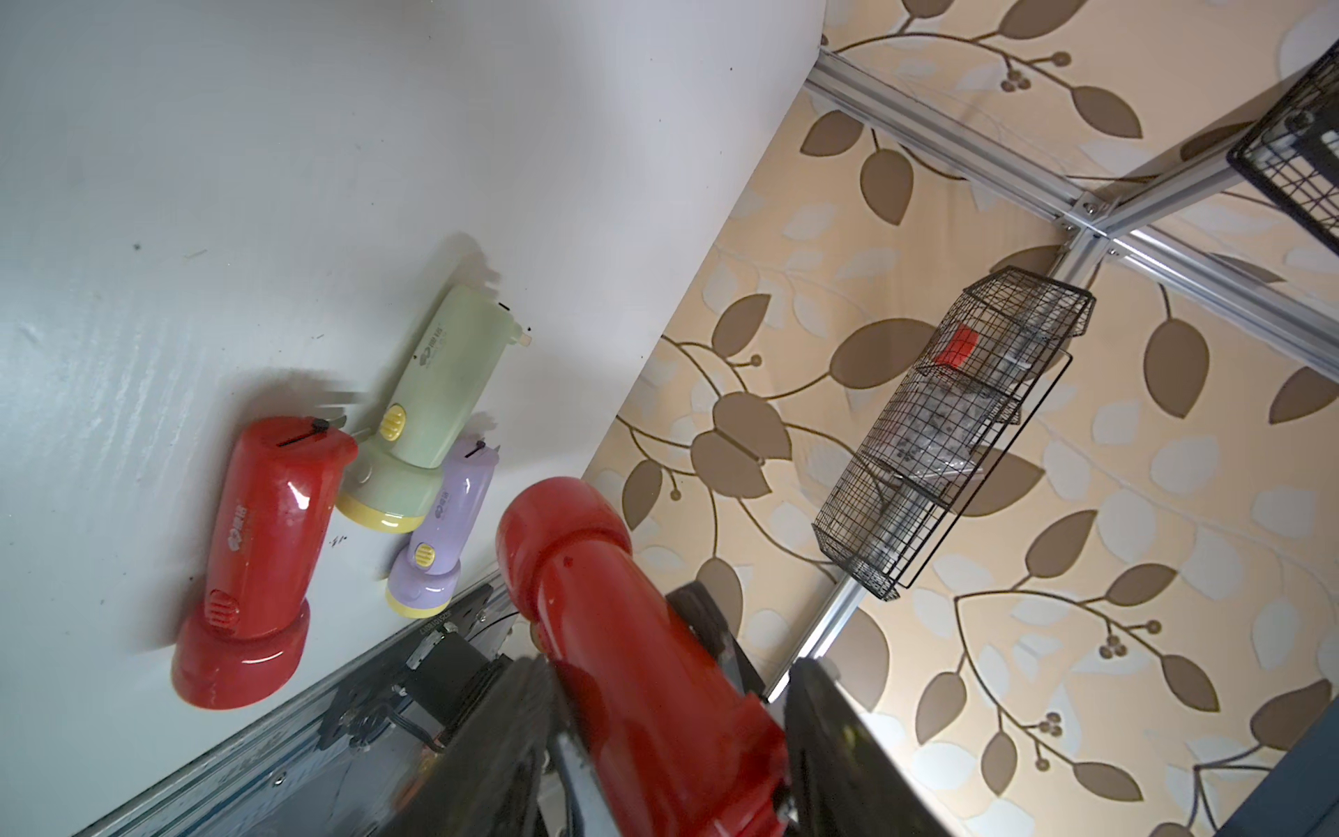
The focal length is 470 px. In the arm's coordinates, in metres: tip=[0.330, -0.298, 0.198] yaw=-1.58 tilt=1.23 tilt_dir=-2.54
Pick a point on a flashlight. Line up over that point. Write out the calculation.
Flashlight: at (617, 636)
Where the gripper would land: (52, 248)
Gap right in the picture ≈ -0.005 m, ignoring height (the point only appears right of the landing spot because of the viewpoint)
Gap up in the picture ≈ -0.027 m
Picture right, in the arm's axes = (cos(yaw), sin(yaw)) = (cos(-1.58), sin(-1.58)) = (-0.009, -1.000)
Picture up, in the arm's axes = (-sin(yaw), cos(yaw)) = (1.000, -0.009)
Move = gap right × picture right + gap up × picture up = -0.005 × (-0.009, -1.000) + (-0.027) × (1.000, -0.009) = (-0.027, 0.005) m
New position = tip + move = (0.330, -0.298) + (-0.027, 0.005) = (0.303, -0.293) m
Length of the move = √((-0.027)² + 0.005²) = 0.027 m
Lined up already (within 0.02 m)? 0.027 ≥ 0.02, so no
